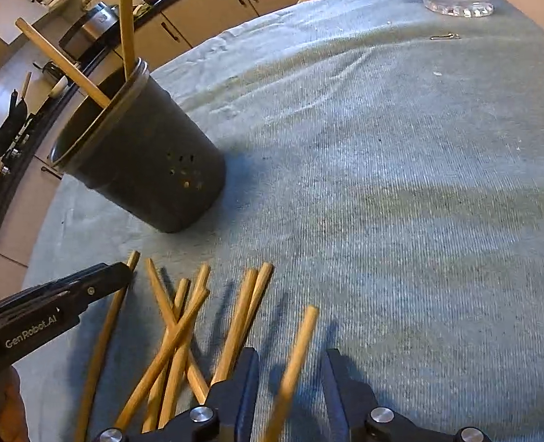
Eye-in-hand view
### Depth estimate for point x=454, y=187, please. (in m)
0.129 meters

### depth of point x=346, y=80
(in m)
0.205 meters

### Going by depth from the camera, is point x=371, y=279 the nearer one relative to point x=201, y=153? Write 1 for yes and 0 for no.
1

### From this vantage point, how far off is point x=353, y=217? (in m)
0.146 meters

